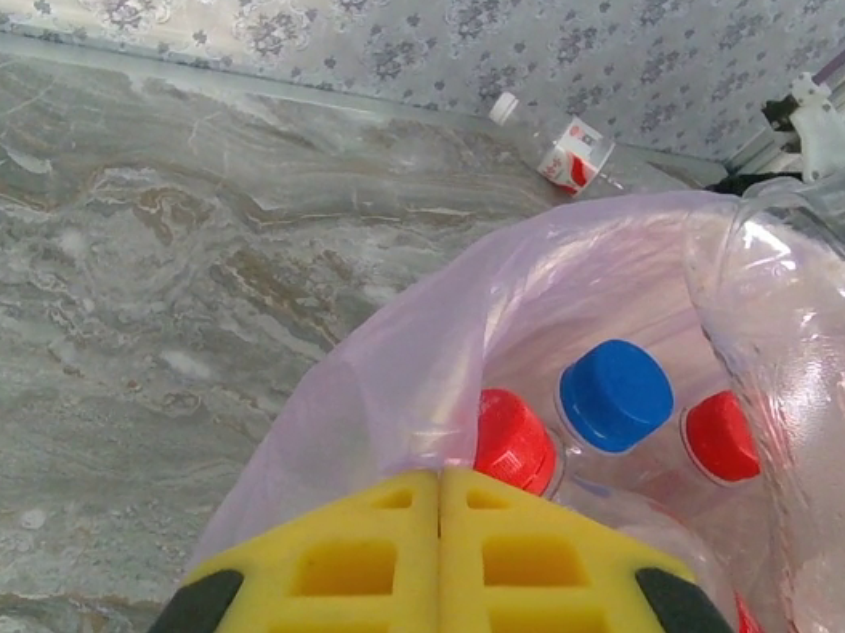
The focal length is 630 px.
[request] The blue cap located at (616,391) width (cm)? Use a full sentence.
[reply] The blue cap located at (616,391) measures 3.3 cm across.
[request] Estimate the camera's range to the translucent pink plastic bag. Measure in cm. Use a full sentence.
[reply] Along the camera's viewing axis, the translucent pink plastic bag is 11.8 cm out.
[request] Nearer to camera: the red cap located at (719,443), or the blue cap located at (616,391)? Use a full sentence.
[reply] In the depth comparison of the red cap located at (719,443) and the blue cap located at (616,391), the closer one is the blue cap.
